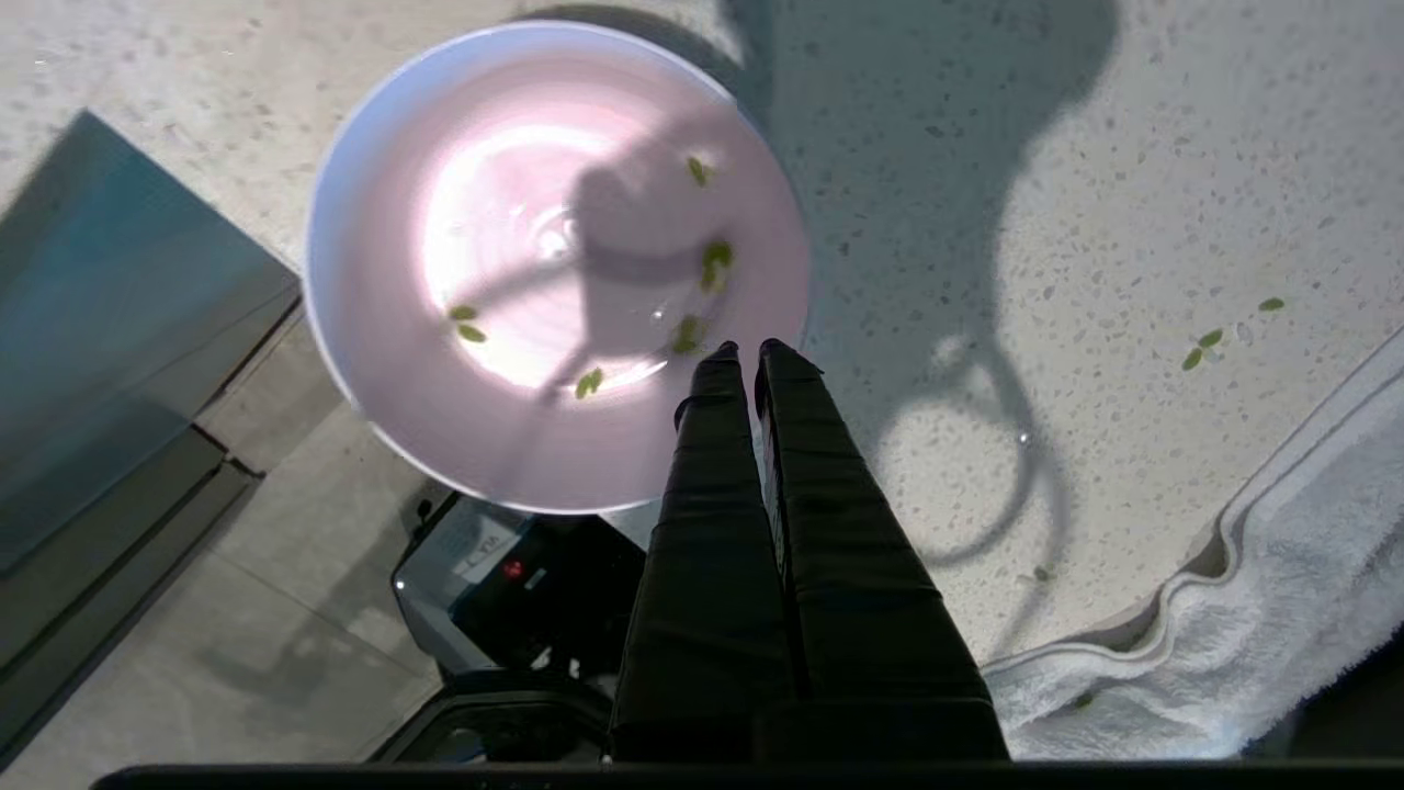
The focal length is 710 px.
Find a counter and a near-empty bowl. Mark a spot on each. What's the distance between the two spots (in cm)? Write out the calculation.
Counter: at (1097, 165), depth ≈ 21.4 cm
Near-empty bowl: at (505, 417), depth ≈ 20.8 cm
Difference in the image plane ≈ 19.5 cm
Depth difference = 21.4 − 20.8 = 0.6 cm
Straight-line distance = √(difference in the image plane² + depth difference²) = √(19.5² + 0.6²) = 19.5 cm
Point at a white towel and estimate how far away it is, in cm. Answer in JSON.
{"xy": [1261, 614], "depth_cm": 26.7}
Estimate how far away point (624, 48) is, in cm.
15.1
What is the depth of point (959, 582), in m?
0.273
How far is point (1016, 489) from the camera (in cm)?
25.8
